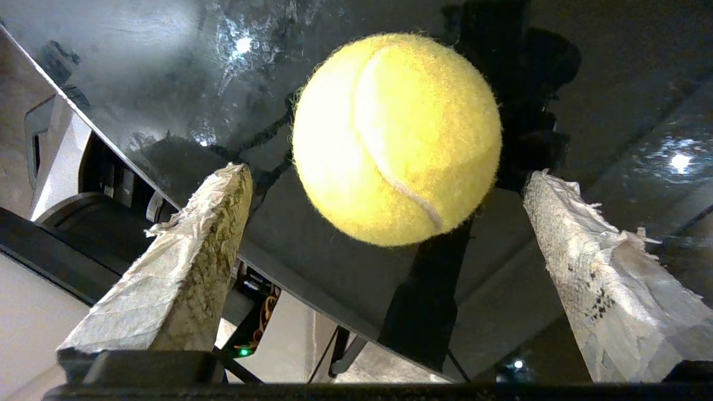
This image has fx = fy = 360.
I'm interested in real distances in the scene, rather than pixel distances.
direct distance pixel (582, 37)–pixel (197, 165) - 17.9 centimeters
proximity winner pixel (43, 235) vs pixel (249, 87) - pixel (249, 87)
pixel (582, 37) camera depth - 12.2 centimeters
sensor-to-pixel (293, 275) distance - 19.8 centimeters
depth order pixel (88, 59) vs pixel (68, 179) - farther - pixel (68, 179)
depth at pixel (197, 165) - 18.9 centimeters
